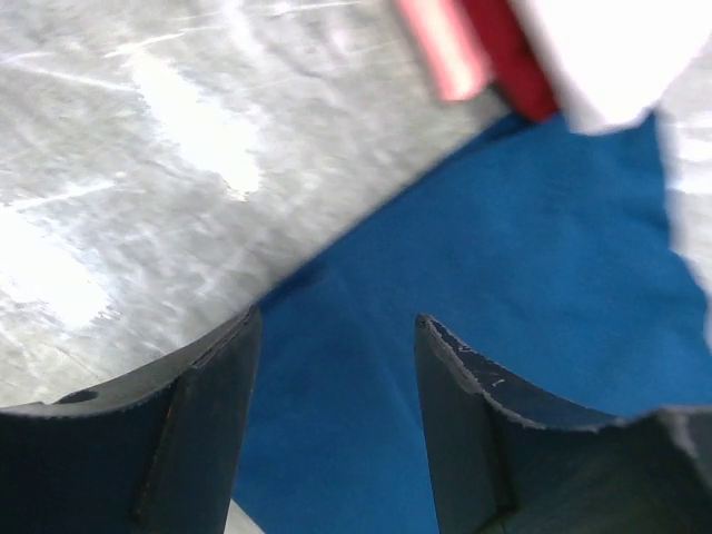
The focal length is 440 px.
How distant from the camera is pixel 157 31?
7.09 inches

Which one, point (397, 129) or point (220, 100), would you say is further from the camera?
point (397, 129)

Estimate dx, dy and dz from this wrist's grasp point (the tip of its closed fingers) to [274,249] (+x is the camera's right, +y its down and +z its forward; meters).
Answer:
(-0.033, -0.027, 0.063)

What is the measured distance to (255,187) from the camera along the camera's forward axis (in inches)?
8.04

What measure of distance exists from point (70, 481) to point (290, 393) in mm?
170

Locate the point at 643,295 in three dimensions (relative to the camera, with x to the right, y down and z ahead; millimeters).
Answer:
(195, 17, 290)

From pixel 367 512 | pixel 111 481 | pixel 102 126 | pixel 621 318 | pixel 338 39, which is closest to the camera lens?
pixel 111 481

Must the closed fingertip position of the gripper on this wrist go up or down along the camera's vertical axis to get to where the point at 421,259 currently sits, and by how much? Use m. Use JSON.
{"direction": "up", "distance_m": 0.023}

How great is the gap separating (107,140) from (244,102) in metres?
0.060

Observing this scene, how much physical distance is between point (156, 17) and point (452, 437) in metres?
0.195

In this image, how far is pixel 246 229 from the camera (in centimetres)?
20.6

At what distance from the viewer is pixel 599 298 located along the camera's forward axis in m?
0.281

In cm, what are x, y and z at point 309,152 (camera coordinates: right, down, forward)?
(-2.1, -5.6, 21.0)

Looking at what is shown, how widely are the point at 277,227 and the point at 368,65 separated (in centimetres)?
9.1

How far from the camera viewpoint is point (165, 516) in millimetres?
79

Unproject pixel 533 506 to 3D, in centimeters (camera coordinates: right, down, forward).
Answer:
(2.4, 3.2, 5.7)

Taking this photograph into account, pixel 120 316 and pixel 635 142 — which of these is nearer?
pixel 120 316

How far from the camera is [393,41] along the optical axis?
21.4 cm

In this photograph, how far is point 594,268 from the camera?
0.275 m

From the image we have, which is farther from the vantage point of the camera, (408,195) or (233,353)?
(408,195)

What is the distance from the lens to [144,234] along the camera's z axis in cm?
19.1

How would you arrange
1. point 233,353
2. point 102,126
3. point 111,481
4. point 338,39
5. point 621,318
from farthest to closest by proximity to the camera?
point 621,318, point 338,39, point 102,126, point 233,353, point 111,481

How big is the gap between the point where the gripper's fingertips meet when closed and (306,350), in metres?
0.078

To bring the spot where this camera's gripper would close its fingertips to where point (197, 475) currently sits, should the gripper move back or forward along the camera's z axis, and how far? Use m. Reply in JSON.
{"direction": "back", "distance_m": 0.057}

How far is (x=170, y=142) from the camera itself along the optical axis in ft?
0.620

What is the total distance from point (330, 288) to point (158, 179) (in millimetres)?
94
